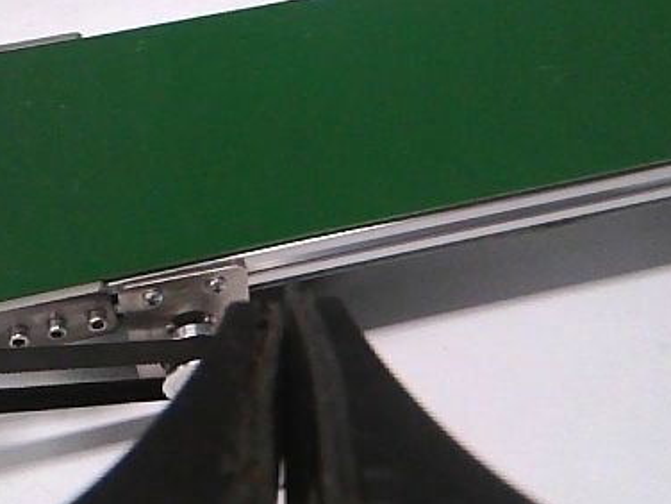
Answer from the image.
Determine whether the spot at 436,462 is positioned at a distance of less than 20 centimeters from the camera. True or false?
True.

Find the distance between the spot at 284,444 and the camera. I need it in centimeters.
11.3

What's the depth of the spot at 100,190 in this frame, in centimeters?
35.2

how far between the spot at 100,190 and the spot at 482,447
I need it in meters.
0.183

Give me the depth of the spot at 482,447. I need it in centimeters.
36.0

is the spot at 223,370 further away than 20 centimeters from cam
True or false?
False.

